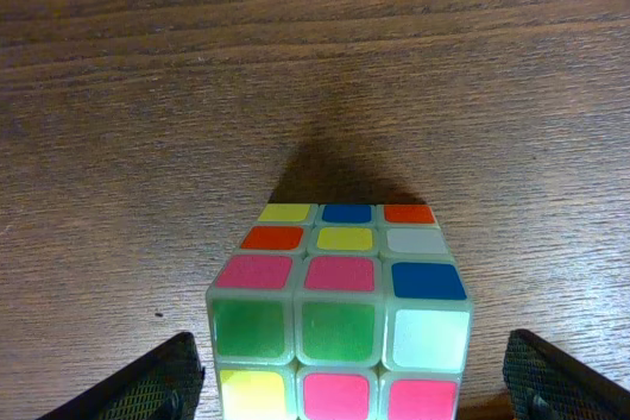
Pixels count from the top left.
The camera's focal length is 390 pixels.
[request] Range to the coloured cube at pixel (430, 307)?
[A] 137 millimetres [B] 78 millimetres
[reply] [B] 78 millimetres
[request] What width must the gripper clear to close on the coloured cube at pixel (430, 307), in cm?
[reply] 1.7 centimetres
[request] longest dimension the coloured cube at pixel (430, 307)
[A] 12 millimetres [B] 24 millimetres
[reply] [B] 24 millimetres
